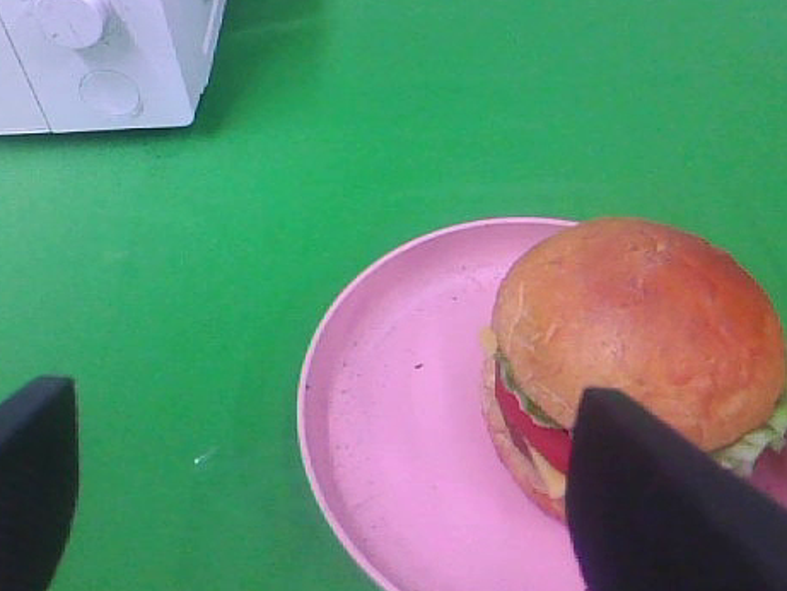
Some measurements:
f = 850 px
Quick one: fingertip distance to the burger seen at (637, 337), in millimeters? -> 182 mm away.
